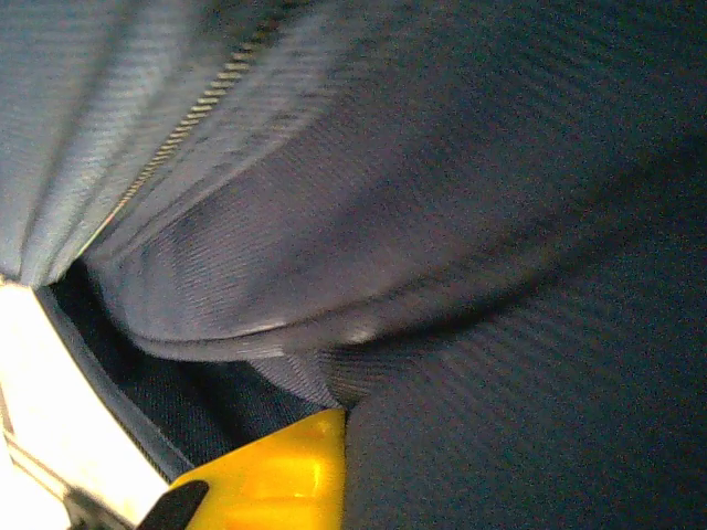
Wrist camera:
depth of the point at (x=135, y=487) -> 12.7 inches
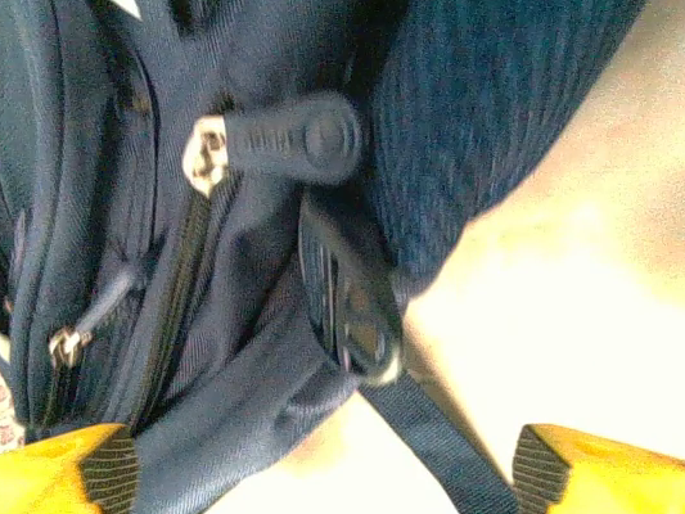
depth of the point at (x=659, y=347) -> 4.9 inches
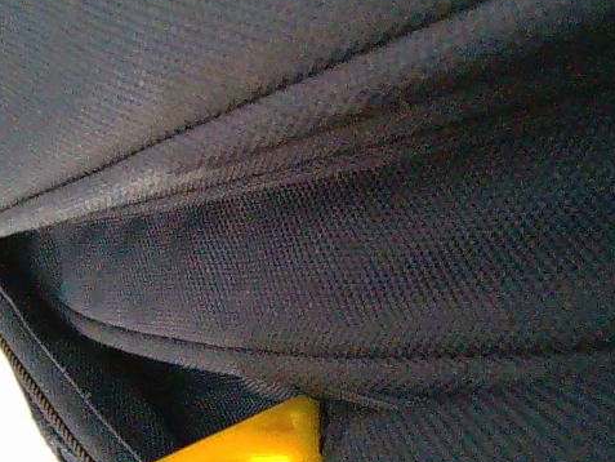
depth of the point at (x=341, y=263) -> 3.0 inches
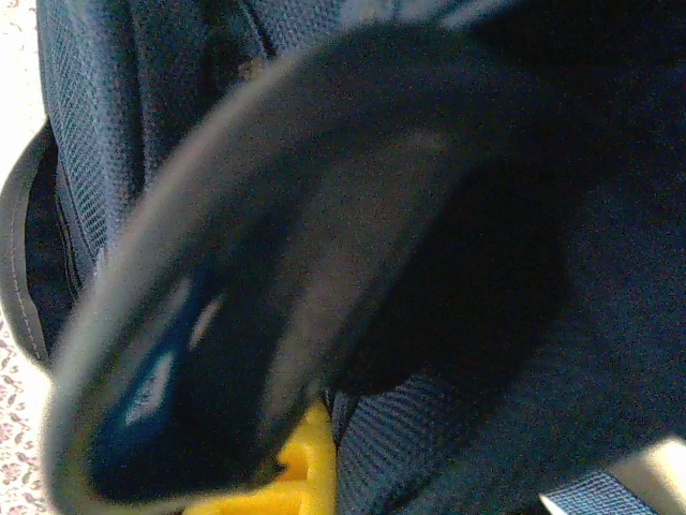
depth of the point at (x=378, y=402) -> 3.0 inches
